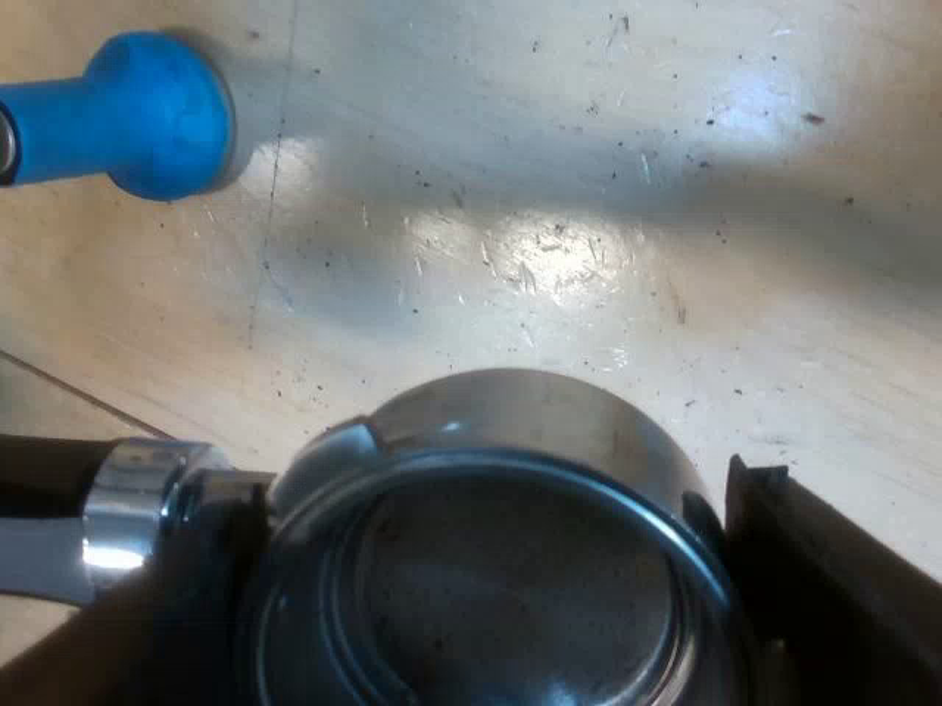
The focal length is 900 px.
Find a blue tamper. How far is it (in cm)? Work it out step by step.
Location: (140, 111)
Opposite edges: (123, 34), (123, 190)
Size in the image = 190 - 34 = 156 px
Physical size ~ 4.5 cm
Distance = focal length * physical size / size in the image = 900 * 4.5 / 156 = 26.0 cm
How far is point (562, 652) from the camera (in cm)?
13.1
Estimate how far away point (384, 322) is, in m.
0.28
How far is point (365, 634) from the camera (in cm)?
13.2
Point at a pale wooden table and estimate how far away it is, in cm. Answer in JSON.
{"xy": [589, 221], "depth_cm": 24.8}
